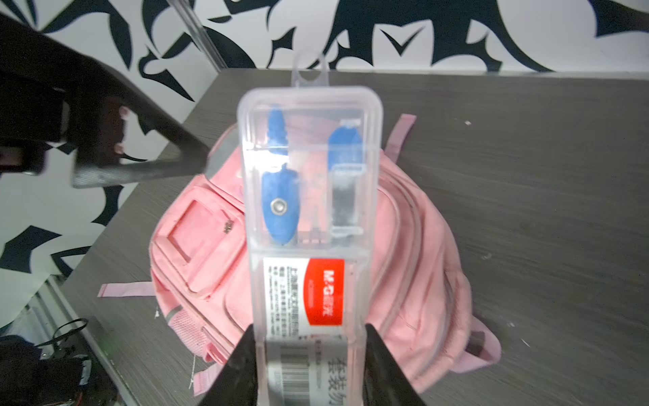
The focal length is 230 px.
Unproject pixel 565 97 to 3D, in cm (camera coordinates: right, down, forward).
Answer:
(38.9, -15.3, 34.7)

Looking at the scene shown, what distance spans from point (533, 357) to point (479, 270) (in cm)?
8.9

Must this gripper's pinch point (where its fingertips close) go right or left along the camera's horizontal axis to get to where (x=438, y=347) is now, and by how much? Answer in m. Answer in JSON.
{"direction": "right", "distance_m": 0.118}

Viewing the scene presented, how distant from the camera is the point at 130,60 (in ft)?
1.941

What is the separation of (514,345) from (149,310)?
1.825 ft

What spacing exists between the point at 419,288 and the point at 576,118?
347 mm

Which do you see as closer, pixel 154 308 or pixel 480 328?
pixel 480 328

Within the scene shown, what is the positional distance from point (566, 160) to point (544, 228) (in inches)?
4.07

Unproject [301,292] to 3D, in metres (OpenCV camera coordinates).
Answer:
(-0.003, 0.025, 0.070)

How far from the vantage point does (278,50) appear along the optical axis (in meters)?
0.619

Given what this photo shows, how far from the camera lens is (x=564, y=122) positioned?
1.085 ft

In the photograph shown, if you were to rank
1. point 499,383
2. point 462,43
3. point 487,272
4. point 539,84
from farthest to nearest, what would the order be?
point 462,43
point 539,84
point 487,272
point 499,383

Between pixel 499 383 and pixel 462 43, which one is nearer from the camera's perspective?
pixel 499 383

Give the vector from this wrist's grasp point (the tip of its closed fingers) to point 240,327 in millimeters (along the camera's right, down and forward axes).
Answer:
(-79, 79, 161)

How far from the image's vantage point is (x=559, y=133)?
32.6 cm

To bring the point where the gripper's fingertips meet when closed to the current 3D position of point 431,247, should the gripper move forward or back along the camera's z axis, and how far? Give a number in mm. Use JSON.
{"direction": "forward", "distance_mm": 154}

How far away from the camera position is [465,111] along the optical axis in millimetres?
392

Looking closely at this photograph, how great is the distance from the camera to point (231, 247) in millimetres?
293

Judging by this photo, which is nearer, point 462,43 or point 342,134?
point 342,134

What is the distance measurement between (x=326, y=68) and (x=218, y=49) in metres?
0.388

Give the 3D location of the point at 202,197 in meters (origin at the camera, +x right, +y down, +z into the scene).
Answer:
(-0.170, -0.009, 0.355)

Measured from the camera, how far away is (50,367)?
359 mm

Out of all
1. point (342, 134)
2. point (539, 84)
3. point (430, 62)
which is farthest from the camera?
point (430, 62)

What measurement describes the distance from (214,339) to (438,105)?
49.8 centimetres

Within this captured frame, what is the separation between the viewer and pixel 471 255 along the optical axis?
29.3cm

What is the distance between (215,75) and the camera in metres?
0.772

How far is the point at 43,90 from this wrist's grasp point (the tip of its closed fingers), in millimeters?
171
